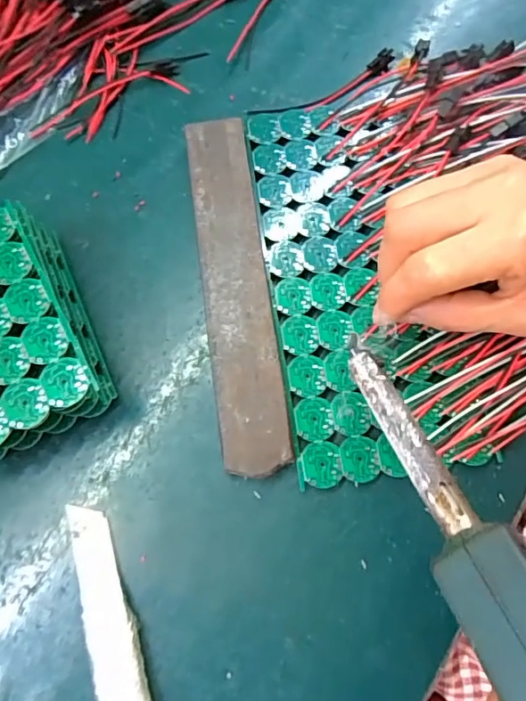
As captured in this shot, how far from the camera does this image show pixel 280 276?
0.282 meters

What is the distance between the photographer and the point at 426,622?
9.63 inches

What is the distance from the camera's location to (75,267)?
11.72 inches

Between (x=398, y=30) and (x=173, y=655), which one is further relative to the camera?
(x=398, y=30)

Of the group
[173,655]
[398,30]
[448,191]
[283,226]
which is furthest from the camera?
[398,30]

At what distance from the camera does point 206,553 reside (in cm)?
25.5

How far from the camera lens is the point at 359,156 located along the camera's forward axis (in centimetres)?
29.9

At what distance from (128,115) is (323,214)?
144mm

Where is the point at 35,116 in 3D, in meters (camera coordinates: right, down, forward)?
(-0.143, -0.147, 0.322)

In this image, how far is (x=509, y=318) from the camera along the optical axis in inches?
9.11

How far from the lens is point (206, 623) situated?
0.816 ft

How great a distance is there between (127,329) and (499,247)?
0.189m

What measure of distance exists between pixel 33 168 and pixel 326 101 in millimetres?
185

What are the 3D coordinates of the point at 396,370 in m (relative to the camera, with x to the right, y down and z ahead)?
(0.067, 0.010, 0.264)

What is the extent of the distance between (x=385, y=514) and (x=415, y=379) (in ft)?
0.222

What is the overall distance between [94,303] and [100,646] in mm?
166

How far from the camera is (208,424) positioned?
271mm

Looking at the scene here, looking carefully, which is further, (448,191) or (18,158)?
(18,158)

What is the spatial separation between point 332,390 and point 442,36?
23.9 cm

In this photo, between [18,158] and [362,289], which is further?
[18,158]

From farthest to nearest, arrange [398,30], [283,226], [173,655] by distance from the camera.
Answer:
[398,30] → [283,226] → [173,655]

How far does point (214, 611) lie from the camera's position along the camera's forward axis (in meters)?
0.250

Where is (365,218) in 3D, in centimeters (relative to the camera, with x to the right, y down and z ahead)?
(5.8, -7.4, 28.8)
